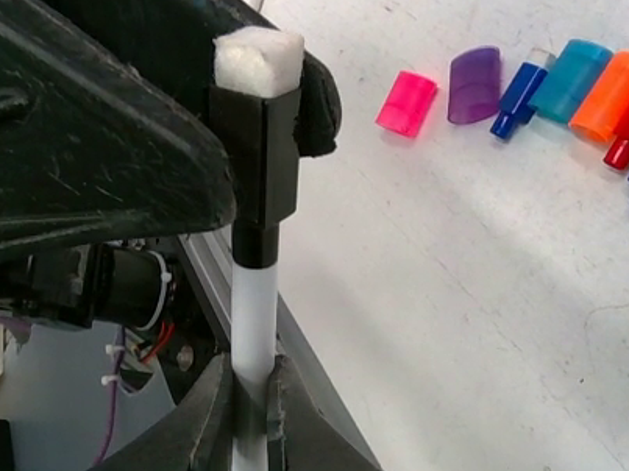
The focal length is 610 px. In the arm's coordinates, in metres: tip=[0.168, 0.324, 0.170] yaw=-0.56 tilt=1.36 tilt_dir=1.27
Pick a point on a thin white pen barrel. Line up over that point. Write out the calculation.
Thin white pen barrel: pixel (255, 311)
Where the gripper would land: (563, 433)
Offset right in the image ≈ 0.026 m, after correcting for the viewing angle (in raw pixels, the point is left of the landing spot)
Offset up in the image ≈ 0.004 m
Image right, in the arm's axes = (cos(yaw), sin(yaw)) = (cos(-0.56), sin(-0.56)) = (0.847, -0.531)
Image up, in the arm's axes = (-sin(yaw), cos(yaw)) = (0.531, 0.847)
Move = offset right × image right + offset up × image up = 0.026 × (0.847, -0.531) + 0.004 × (0.531, 0.847) = (0.024, -0.010) m
Target = tip + move = (0.168, 0.324) + (0.024, -0.010) = (0.192, 0.314) m
Length of the move = √(0.024² + (-0.010)²) = 0.026 m
Already lined up (within 0.02 m)? 0.026 ≥ 0.02, so no
